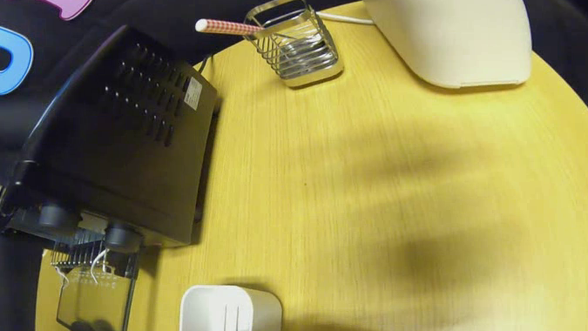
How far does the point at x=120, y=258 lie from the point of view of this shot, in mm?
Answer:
257 mm
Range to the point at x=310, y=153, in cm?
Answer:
26.7 cm
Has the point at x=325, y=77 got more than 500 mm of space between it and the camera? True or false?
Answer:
false
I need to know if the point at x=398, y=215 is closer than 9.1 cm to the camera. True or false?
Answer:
false
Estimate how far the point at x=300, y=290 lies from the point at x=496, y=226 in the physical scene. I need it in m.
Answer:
0.162 m
